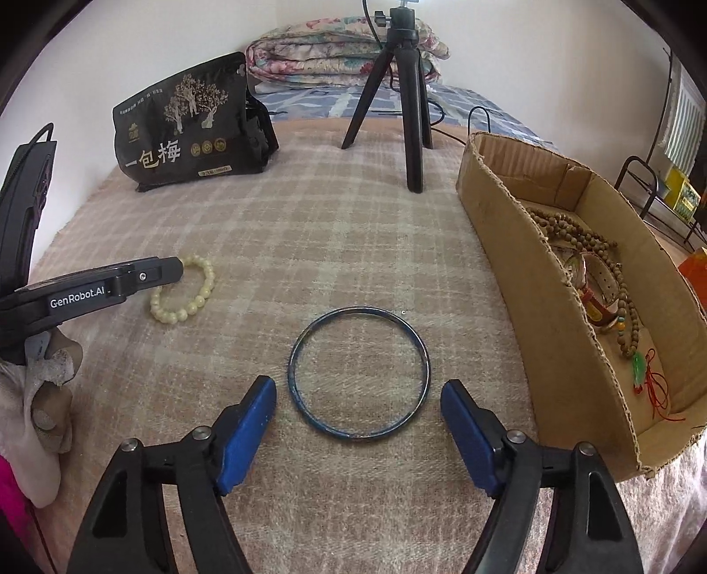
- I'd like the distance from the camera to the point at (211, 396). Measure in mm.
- Somewhere near 121 mm.
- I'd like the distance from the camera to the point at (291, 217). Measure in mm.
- Somewhere near 207 mm.
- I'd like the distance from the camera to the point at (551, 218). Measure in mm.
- Somewhere near 168 mm.
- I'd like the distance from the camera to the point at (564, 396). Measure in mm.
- Somewhere near 86 mm.
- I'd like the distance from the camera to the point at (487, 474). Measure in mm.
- Somewhere near 62 mm.
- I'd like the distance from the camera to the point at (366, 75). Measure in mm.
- Somewhere near 733 mm.
